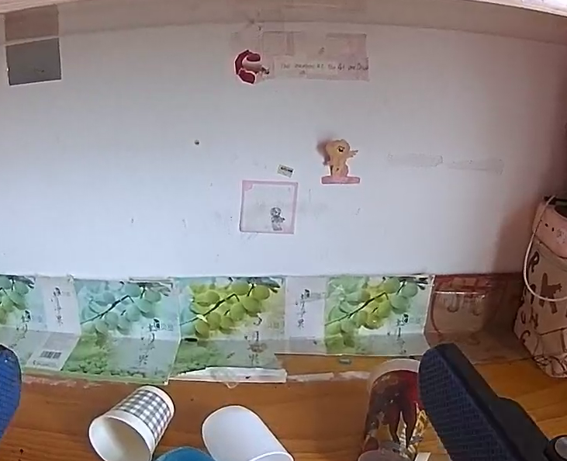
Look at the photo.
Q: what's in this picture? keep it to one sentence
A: a few cups sit on a wooden surface in front of a white wall with stickers and a strip of glossy green fruit pictures along the bottom.
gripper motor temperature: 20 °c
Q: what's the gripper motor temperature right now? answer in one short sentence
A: the gripper motor is at 20 °c.
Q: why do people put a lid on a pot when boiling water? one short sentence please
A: a lid traps heat so the water boils faster.
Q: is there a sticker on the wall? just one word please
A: yes
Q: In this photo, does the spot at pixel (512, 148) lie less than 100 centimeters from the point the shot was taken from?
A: Yes
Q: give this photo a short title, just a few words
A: cups by a decorated wall
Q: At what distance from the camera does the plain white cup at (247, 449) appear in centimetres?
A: 41.6 centimeters
